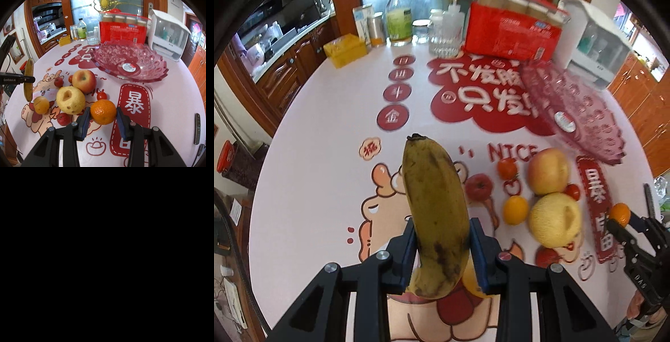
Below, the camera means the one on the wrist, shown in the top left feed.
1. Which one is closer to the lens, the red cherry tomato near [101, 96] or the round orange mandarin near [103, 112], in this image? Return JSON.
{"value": "round orange mandarin"}
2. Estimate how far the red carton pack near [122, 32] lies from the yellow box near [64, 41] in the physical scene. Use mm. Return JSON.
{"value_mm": 456}
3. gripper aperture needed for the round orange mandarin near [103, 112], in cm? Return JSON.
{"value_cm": 3.7}
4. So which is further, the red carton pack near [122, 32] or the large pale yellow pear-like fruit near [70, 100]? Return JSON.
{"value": "red carton pack"}
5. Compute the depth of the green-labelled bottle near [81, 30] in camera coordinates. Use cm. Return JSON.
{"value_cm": 46.3}
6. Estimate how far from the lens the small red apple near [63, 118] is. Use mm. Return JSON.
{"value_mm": 157}
